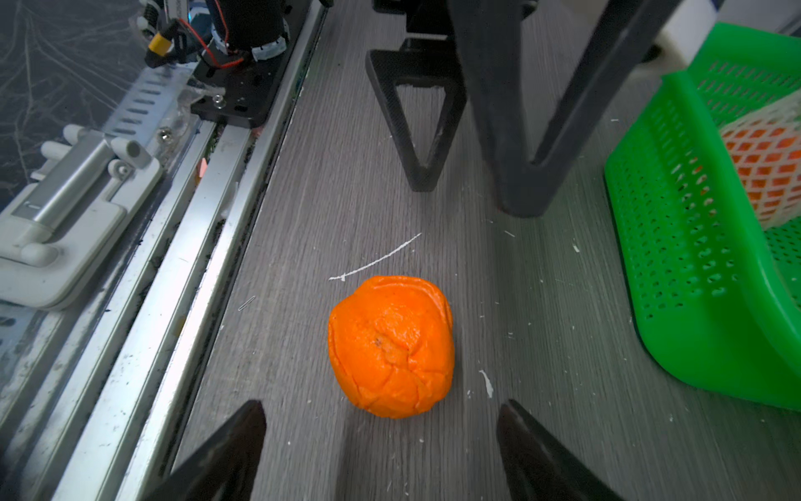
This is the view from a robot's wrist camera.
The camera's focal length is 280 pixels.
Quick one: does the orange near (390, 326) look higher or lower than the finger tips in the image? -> Higher.
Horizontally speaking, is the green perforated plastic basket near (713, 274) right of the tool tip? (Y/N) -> Y.
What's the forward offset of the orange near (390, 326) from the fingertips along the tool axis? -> 4.1 cm.
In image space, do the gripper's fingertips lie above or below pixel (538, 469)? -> Above.
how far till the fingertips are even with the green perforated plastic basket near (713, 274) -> 6.9 cm.
